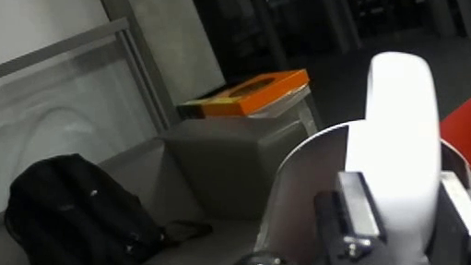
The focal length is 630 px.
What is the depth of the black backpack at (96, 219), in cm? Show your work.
True span ≈ 35.2 cm
Endpoints: (27, 255), (137, 199)
Span in pixels = √((137 − 27)² + (255 − 199)²) = 123 px
Distance = focal length × true span / span in pixels = 630 × 35.2 / 123 = 180.3 cm
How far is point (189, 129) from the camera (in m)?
2.131
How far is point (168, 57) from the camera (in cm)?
264.3
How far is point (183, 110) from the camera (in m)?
2.655
